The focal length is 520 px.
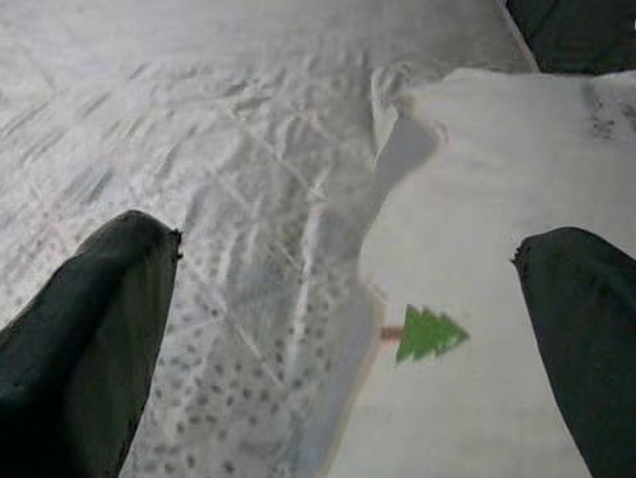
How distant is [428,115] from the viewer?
54.9 centimetres

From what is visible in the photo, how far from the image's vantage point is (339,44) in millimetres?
1015

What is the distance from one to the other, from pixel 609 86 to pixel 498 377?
44.0 centimetres

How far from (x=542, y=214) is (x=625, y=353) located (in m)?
0.34

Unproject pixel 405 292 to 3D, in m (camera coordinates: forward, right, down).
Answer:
(0.379, 0.062, 0.038)

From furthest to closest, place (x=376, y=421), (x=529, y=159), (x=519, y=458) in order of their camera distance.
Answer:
(x=529, y=159) → (x=376, y=421) → (x=519, y=458)

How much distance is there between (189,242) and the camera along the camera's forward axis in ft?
1.85

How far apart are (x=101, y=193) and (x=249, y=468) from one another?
37.1 cm

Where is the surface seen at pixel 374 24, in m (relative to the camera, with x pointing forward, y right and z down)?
(1.109, 0.122, -0.461)

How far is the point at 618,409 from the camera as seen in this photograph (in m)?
0.08

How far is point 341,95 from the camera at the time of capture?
33.89 inches

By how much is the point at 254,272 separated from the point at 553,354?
1.513 feet

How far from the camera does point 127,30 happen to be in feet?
3.21

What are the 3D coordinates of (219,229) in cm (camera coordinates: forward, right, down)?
(58.6, -11.2, -1.1)

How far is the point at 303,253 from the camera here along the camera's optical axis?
0.57 m

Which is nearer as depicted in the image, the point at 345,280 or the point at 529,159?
the point at 529,159

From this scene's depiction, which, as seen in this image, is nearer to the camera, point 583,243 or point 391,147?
point 583,243

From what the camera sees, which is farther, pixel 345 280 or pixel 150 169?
pixel 150 169

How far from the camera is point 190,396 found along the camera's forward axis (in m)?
0.43

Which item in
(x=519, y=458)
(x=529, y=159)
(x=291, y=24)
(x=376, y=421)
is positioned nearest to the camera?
(x=519, y=458)

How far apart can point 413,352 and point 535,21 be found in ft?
3.14

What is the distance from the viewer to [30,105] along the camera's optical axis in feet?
2.44

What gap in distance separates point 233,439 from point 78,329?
377mm
